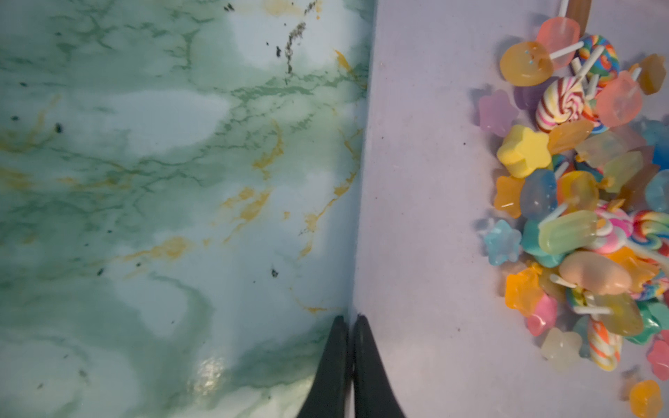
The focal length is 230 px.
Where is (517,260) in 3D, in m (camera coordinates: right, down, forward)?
(0.090, 0.031, 0.122)

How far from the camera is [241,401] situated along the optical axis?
9.5 centimetres

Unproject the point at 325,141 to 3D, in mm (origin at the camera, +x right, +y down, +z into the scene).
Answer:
(-9, -22, 102)

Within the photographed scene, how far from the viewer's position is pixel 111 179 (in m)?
0.085

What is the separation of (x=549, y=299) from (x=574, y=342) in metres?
0.032

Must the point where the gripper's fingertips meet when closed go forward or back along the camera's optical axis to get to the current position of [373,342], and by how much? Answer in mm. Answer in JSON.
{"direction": "back", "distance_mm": 18}

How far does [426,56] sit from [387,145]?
1.73 inches

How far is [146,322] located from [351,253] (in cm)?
8.1

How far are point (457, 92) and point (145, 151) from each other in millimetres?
135

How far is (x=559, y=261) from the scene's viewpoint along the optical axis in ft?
0.382

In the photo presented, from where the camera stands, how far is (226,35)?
0.309 feet

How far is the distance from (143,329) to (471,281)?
14.1 centimetres

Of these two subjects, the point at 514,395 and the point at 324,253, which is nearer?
the point at 324,253

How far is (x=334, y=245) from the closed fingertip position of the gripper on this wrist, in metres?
0.032

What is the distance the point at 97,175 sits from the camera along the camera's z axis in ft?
0.276

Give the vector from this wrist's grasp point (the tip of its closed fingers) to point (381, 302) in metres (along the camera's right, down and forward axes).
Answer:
(0.016, -0.006, 0.008)

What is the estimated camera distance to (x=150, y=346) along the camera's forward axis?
8.7cm

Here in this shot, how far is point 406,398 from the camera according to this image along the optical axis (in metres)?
0.108

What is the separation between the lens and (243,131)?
9.5cm

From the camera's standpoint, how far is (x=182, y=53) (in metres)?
0.090

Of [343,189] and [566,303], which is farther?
[566,303]

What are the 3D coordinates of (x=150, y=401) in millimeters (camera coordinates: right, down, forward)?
(-72, 71, 87)

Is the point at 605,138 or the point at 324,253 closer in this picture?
the point at 324,253

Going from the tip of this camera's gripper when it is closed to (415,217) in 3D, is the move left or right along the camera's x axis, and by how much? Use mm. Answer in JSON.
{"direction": "right", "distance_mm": 32}

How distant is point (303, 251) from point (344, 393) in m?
0.050
